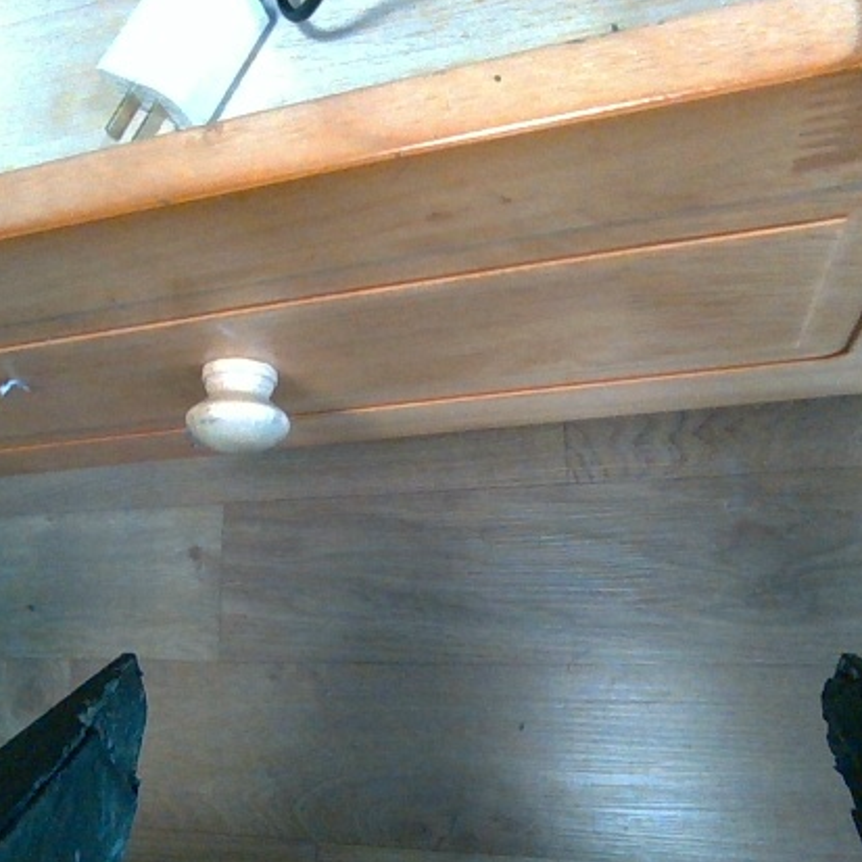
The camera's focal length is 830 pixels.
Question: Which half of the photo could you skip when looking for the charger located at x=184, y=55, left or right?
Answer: Right

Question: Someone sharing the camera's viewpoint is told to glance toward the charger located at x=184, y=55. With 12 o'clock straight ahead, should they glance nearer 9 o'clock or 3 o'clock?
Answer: 9 o'clock

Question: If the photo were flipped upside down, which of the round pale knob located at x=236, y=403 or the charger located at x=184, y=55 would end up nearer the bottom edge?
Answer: The charger

